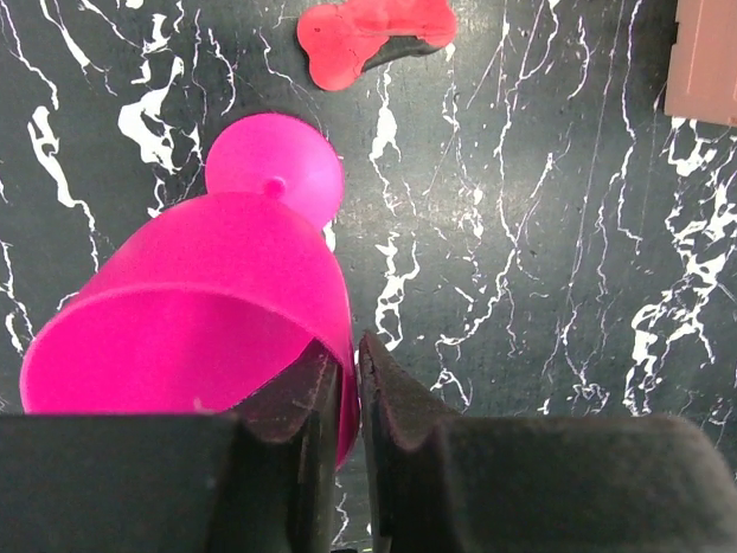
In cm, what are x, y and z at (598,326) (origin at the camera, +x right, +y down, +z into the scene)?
(16.2, 3.5, 33.0)

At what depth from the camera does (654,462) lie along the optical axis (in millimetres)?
32

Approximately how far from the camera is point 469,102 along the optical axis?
25.2cm

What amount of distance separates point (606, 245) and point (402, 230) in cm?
13.5

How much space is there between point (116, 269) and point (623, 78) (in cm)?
27.1

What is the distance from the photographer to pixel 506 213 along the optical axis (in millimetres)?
284

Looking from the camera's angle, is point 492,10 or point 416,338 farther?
point 416,338

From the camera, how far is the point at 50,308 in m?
0.27

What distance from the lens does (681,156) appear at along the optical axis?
282mm

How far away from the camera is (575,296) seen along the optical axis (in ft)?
1.04

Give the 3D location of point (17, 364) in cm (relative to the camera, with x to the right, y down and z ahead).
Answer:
(-22.4, 5.6, 28.7)

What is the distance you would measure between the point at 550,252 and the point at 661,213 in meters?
0.07

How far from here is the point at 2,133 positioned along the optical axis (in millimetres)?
229

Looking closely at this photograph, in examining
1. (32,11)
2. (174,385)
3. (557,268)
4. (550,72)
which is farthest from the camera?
(557,268)

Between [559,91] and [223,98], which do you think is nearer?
[223,98]

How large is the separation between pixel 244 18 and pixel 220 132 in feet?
0.18

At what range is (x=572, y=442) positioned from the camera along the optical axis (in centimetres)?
3.2

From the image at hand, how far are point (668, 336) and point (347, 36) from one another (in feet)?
1.00

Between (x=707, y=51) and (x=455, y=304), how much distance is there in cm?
18.6

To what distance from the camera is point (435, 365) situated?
0.33 meters

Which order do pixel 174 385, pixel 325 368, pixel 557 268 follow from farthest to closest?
pixel 557 268 > pixel 174 385 > pixel 325 368

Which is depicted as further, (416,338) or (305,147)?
(416,338)

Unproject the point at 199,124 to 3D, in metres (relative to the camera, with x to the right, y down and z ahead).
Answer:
(-0.088, -0.079, 0.239)
